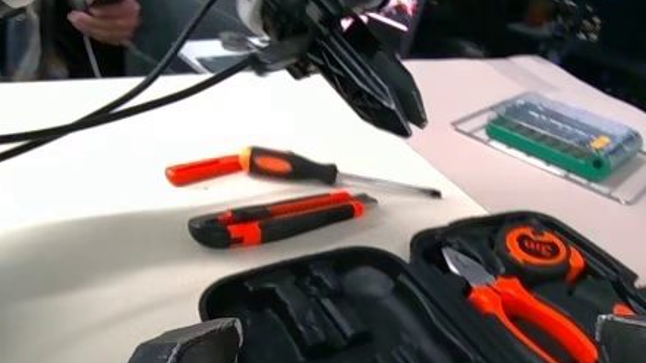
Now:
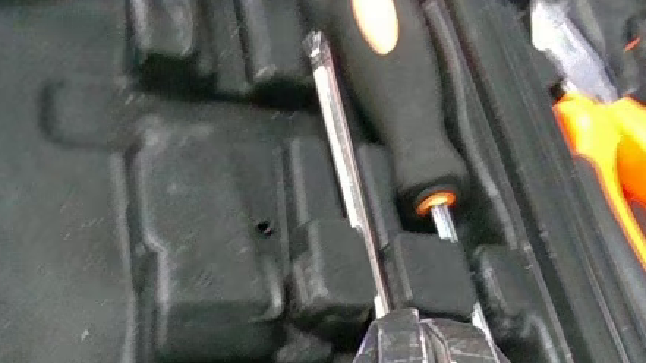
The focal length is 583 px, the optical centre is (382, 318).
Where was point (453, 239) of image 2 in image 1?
out of view
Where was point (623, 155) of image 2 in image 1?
[505, 303]
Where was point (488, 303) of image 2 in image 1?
out of view
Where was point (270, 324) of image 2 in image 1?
out of view
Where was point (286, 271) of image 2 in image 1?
out of view
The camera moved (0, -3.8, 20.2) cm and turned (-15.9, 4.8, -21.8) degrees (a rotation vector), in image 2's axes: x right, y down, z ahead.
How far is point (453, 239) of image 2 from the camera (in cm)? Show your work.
Match in image 1: out of view, so can't triangulate
Depth by eye ≈ 12.5 cm
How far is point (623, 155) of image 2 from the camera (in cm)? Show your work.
Match in image 1: (505, 303)
Lens distortion: small
With the camera's turn undone = (505, 303) rotated by (15.9, -4.8, 21.8) degrees = (487, 181)
Shift in x = 487 - 623 = -136 px
Pixels from centre = 487 - 382 = 105 px
Depth = (focal length × move right - pixels from centre × move ahead) / shift = (583 × 0 - 105 × 20.2) / (-136) = (0 - 2121) / (-136) = -2121 / (-136) = 15.6 cm
